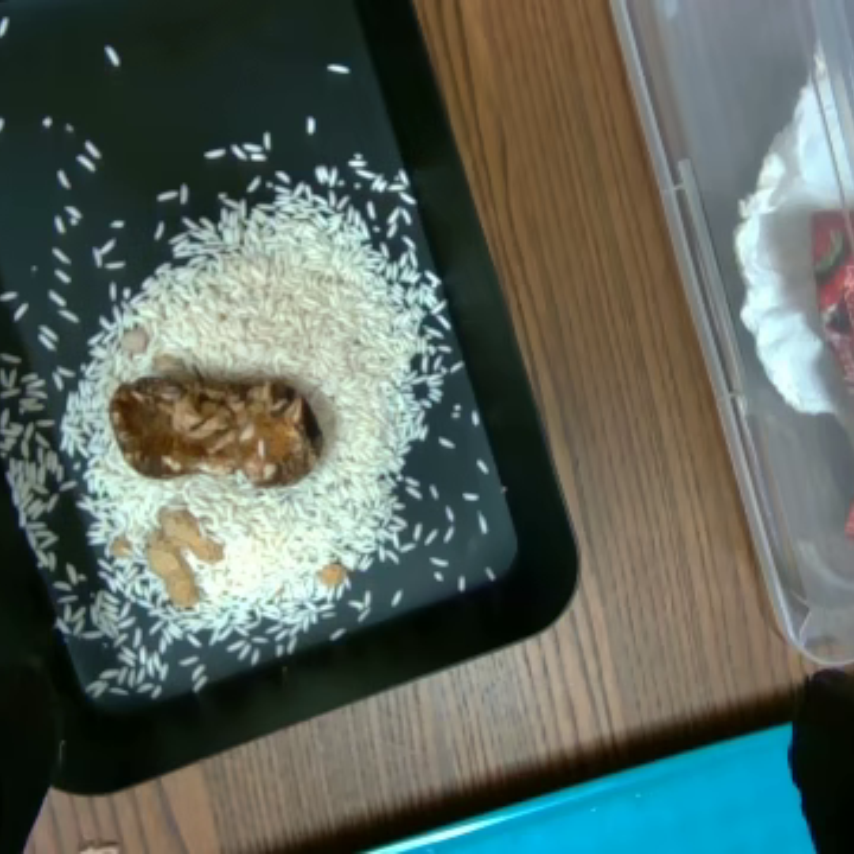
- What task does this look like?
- Possibly sorting or picking items out of rice
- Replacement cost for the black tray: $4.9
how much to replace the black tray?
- $4.9
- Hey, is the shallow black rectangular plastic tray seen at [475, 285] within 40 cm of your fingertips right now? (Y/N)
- Y
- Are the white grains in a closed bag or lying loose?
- They're lying loose, spread in a pile with some scattered around it.
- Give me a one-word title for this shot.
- Rice
